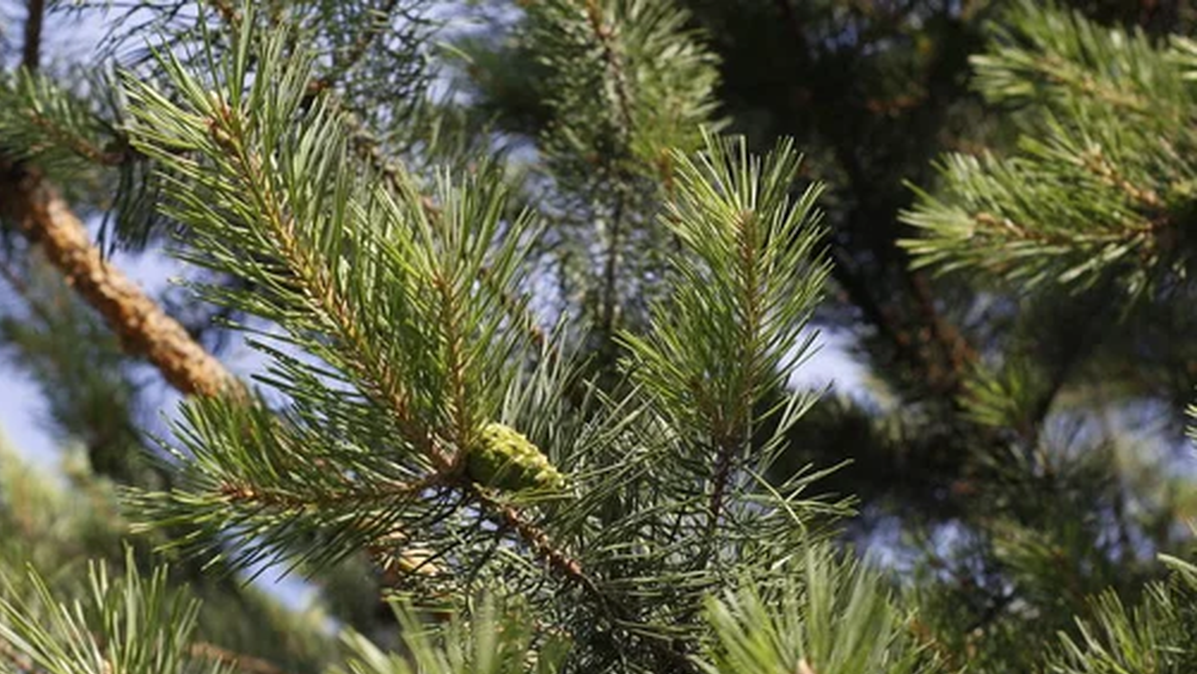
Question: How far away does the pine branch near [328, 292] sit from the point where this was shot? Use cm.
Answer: Roughly 86 centimeters

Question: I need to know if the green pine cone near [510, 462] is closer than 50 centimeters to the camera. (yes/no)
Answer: No

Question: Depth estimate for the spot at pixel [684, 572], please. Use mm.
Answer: Roughly 938 millimeters

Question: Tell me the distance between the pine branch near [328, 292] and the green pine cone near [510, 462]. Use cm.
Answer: Roughly 10 centimeters

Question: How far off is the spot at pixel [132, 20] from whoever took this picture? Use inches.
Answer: Roughly 44 inches

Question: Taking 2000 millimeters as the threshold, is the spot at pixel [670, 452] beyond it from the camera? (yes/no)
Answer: No

